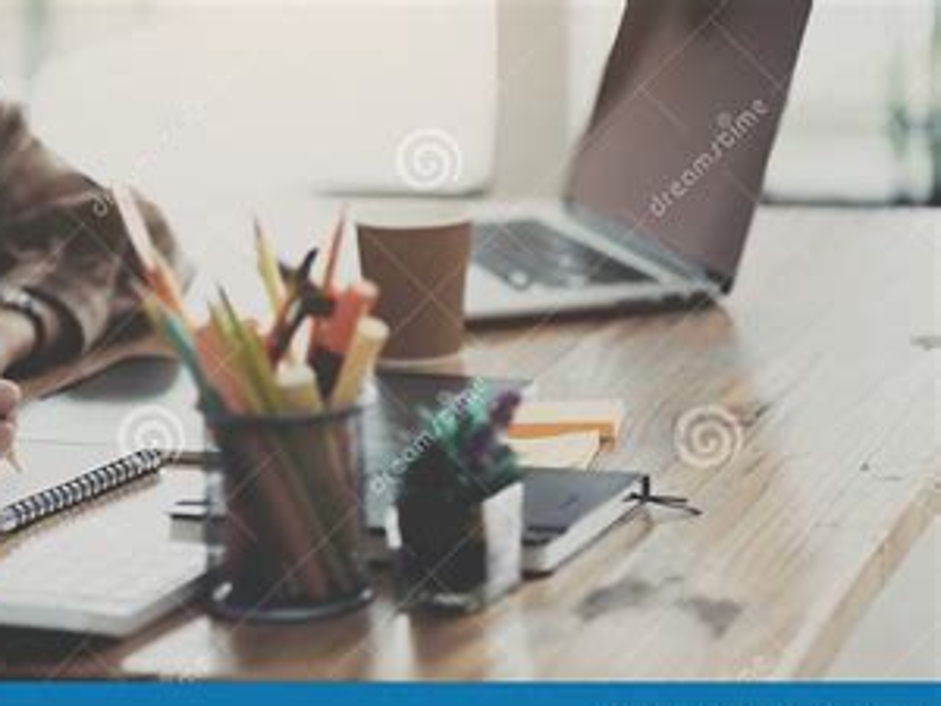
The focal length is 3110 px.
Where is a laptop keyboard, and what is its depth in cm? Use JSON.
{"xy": [544, 258], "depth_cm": 221.8}
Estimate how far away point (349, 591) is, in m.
1.470
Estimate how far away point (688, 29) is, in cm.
209.1
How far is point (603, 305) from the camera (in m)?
2.115
